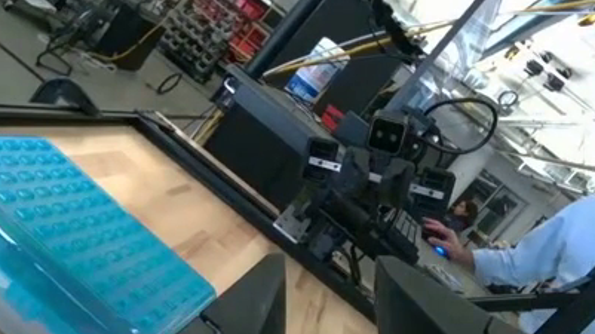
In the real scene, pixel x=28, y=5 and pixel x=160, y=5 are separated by 1.02 m, point to point.
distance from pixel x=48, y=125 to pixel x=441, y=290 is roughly 0.55 m
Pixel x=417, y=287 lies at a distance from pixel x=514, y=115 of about 4.66 m.
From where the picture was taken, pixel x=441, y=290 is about 0.09 m away.
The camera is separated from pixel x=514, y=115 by 4.32 m.
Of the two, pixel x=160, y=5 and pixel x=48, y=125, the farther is pixel x=160, y=5.
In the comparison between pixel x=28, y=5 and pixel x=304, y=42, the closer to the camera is pixel x=304, y=42.
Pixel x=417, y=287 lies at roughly 0.09 m from the camera.
